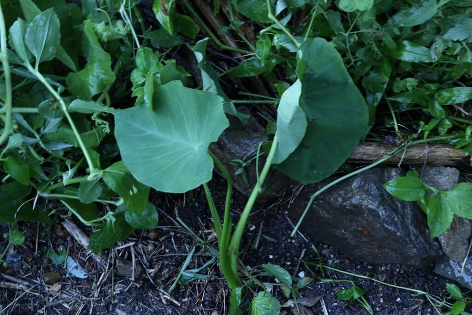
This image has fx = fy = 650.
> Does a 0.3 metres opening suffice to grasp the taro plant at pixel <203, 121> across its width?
no
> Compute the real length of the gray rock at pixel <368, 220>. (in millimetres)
276 millimetres
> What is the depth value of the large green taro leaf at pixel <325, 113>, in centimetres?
107.2 centimetres
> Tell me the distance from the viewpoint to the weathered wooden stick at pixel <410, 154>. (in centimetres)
116.8 centimetres
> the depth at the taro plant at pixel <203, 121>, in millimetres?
1048 millimetres
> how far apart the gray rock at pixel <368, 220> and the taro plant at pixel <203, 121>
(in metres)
0.362 metres
